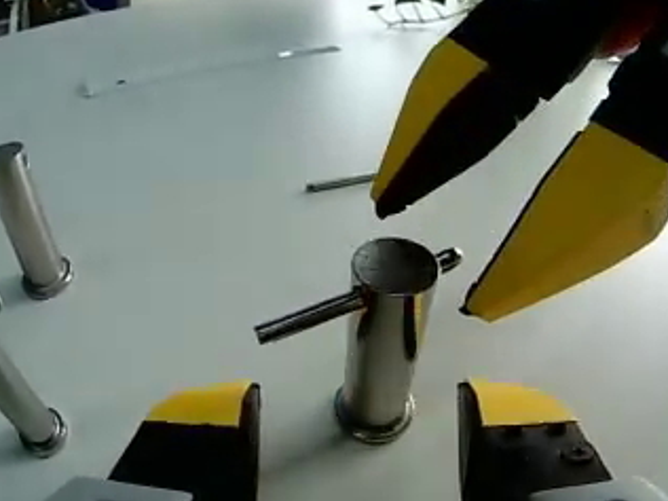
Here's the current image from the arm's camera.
The distance from the camera to the spot at pixel x=3, y=20 comes out to 331.9 cm.
Between the spot at pixel x=514, y=447 and the spot at pixel x=339, y=457, the one closer to the camera is the spot at pixel x=514, y=447.
From the look of it, the spot at pixel x=611, y=36 is 9.6 cm from the camera.
Measured from the camera, the spot at pixel x=531, y=163 sits behind the spot at pixel x=271, y=301 by 10.0 cm.
In camera coordinates, the spot at pixel x=43, y=235 has a depth of 15.8 cm.
The straight-line distance between the spot at pixel x=271, y=301 and the spot at pixel x=43, y=235 is 10.0 cm.
